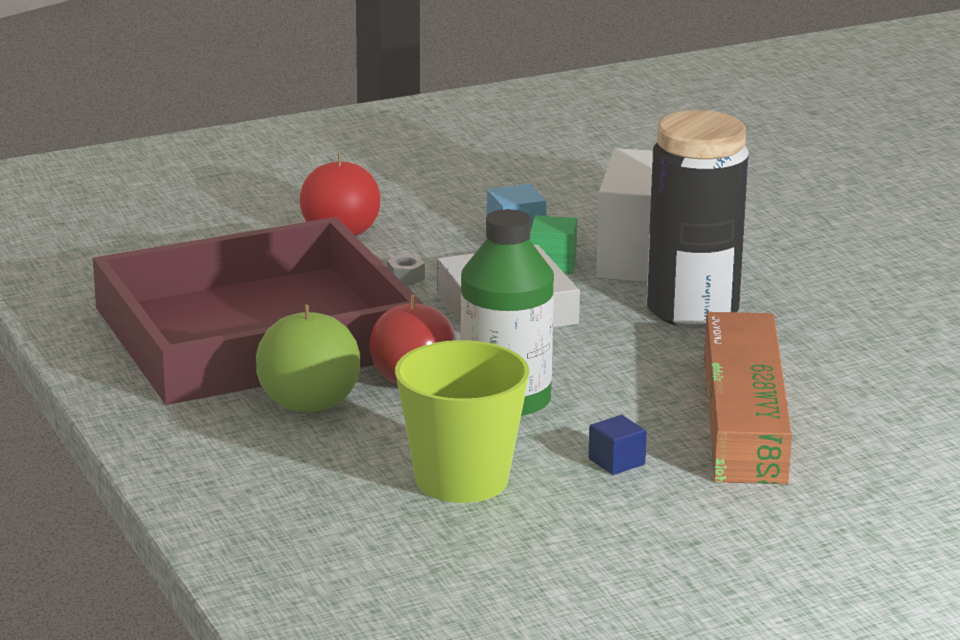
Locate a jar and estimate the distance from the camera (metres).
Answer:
(696, 217), 1.736 metres

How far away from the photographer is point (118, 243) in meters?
1.911

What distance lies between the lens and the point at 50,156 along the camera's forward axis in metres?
2.077

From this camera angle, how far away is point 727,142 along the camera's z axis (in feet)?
5.637

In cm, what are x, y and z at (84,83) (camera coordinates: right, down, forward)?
(-76.9, -46.0, 469.8)

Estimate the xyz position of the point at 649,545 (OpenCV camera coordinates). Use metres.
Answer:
(0.105, 0.140, 1.499)

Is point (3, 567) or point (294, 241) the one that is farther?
point (3, 567)

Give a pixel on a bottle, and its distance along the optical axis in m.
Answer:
(512, 300), 1.614 m

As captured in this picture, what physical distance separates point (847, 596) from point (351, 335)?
1.307ft

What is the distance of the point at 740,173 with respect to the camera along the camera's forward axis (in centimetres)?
173.5

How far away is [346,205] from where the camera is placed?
6.192 ft

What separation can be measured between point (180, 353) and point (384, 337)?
14.0cm

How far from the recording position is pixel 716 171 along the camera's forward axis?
172.1 cm

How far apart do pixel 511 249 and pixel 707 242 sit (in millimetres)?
193

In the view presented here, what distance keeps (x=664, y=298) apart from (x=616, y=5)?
3452mm

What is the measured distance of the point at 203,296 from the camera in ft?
5.958

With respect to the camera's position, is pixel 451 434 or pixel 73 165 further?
pixel 73 165

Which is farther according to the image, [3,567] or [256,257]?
[3,567]

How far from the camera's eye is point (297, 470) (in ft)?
5.190
